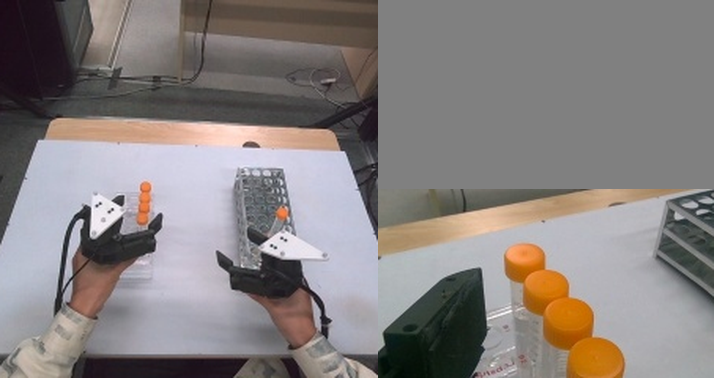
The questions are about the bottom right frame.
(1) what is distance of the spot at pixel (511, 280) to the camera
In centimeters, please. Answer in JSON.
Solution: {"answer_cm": 16.3}
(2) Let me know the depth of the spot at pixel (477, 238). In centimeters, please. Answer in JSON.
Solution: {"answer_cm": 39.2}
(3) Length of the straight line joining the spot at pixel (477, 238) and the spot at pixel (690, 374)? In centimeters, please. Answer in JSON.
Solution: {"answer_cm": 27.9}
